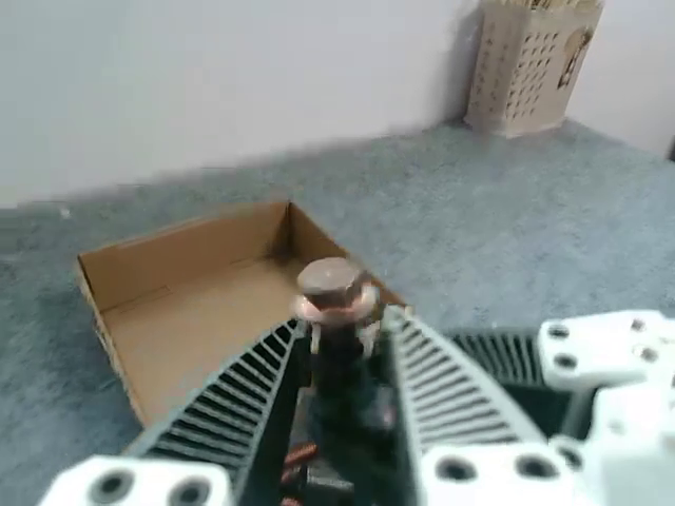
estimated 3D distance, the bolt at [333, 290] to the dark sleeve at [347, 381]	2.6 centimeters
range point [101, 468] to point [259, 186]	42.9 centimeters
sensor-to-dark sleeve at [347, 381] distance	12.5 centimeters
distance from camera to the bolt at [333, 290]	11.8 centimeters
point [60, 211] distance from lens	42.7 centimeters
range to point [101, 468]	7.4 centimeters
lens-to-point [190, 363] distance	30.1 centimeters
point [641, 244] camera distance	45.2 centimeters
